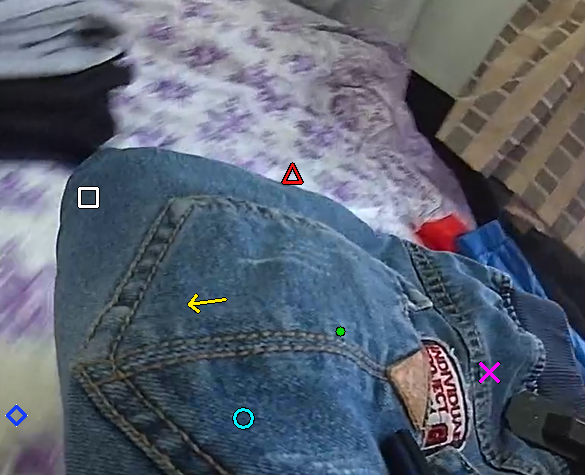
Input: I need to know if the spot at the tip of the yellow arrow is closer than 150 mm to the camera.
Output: Yep.
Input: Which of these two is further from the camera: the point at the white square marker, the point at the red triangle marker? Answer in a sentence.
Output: Looking at the point at the white square marker and the point at the red triangle marker, the one further back is the point at the red triangle marker.
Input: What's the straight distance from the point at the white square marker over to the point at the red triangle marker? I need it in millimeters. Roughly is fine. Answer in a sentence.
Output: From the point at the white square marker to the point at the red triangle marker it is 413 mm.
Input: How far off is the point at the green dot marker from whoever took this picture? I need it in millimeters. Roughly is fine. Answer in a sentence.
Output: The estimated depth of the point at the green dot marker from the camera is 102 mm.
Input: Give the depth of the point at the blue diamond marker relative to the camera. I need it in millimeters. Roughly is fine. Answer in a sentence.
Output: Relative to the camera, the point at the blue diamond marker sits at a depth of 158 mm.
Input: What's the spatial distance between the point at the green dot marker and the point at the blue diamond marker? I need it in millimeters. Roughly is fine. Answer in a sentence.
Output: Measured point to point, the point at the green dot marker and the point at the blue diamond marker are 146 mm apart.
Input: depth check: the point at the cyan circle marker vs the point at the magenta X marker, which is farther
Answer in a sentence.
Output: Seen from the camera, of the point at the cyan circle marker and the point at the magenta X marker the further one is the point at the magenta X marker.
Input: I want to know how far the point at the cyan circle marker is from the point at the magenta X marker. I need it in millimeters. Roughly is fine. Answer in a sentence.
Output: The distance separating the point at the cyan circle marker and the point at the magenta X marker is roughly 119 mm.
